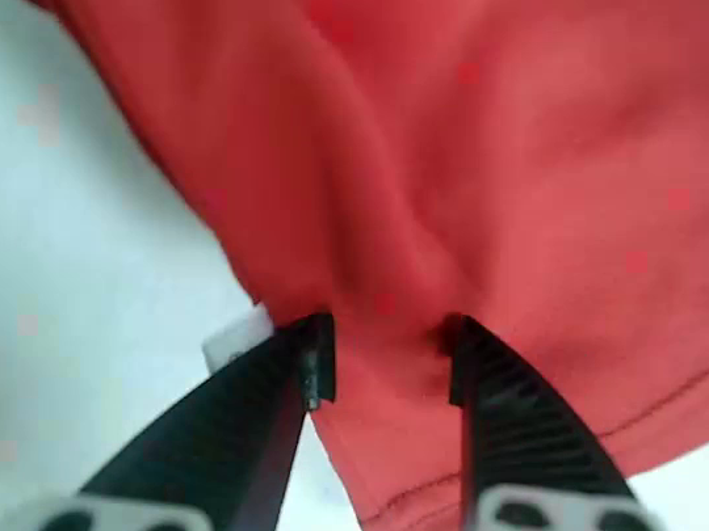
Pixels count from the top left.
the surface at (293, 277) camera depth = 13.9 cm
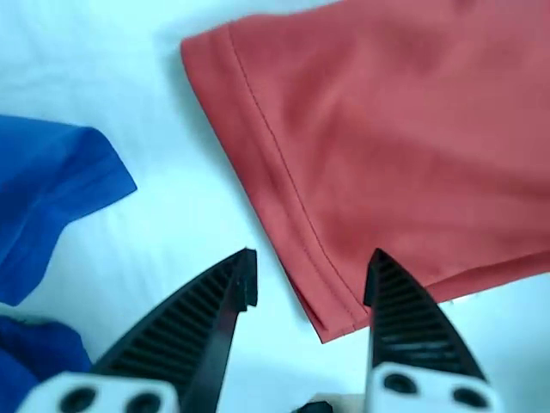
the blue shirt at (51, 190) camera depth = 15.0 cm
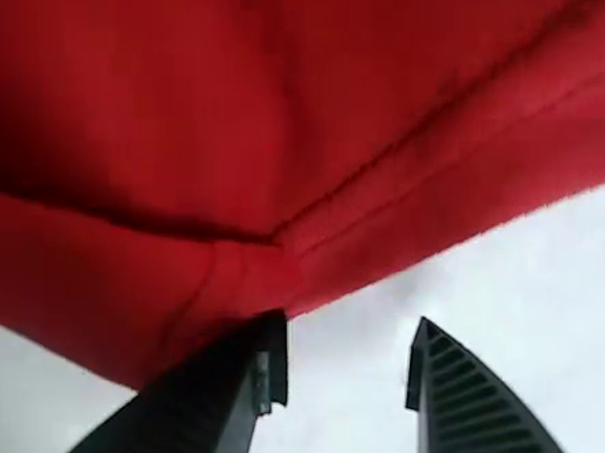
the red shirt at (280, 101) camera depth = 12.0 cm
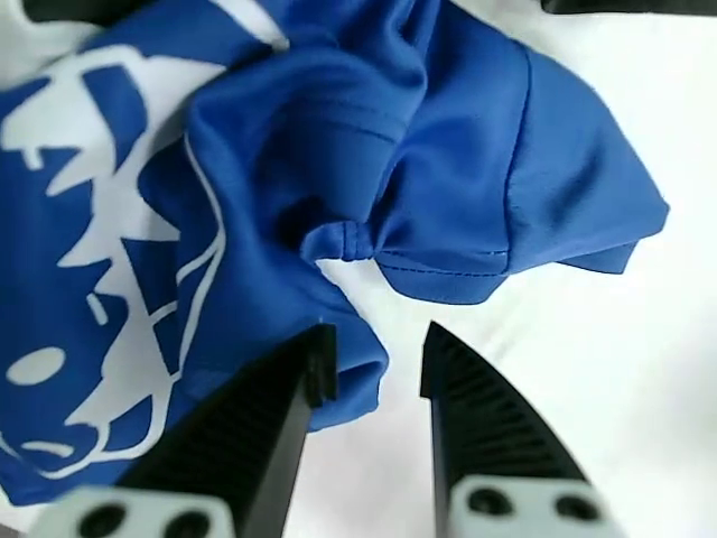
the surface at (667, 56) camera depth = 16.1 cm
